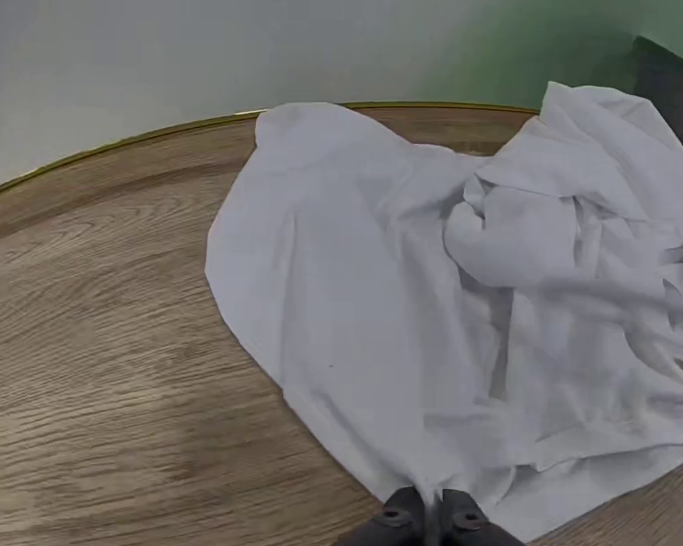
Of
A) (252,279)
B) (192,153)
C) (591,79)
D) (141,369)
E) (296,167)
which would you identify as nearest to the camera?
(141,369)

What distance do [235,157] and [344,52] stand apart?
14.7 centimetres

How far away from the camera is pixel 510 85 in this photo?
400mm

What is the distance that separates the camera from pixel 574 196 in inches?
7.90

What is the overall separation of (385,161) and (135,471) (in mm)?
226

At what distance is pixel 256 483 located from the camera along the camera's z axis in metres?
0.14

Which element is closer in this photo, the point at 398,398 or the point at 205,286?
the point at 398,398

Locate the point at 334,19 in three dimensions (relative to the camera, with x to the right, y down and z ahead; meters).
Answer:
(-0.020, -0.231, 0.308)

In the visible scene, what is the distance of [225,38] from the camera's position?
29.4 centimetres

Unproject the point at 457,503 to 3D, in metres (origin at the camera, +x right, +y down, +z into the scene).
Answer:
(0.028, 0.060, 0.083)

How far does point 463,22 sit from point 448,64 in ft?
0.16

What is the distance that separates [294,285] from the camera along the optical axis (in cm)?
19.1

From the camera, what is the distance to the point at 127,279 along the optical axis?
0.21 m

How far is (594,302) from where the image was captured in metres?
0.16

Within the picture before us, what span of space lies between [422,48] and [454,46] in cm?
3.7

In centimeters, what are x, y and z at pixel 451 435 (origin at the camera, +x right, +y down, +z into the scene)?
(4.2, 6.4, 13.7)

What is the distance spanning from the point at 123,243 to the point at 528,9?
0.44m

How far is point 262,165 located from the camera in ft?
0.83

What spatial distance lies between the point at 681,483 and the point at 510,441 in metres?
0.11

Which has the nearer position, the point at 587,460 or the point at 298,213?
the point at 587,460

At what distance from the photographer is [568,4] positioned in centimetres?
32.6

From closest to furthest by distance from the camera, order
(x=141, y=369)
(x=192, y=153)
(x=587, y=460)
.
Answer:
(x=587, y=460) → (x=141, y=369) → (x=192, y=153)

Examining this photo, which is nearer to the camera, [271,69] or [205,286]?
[205,286]
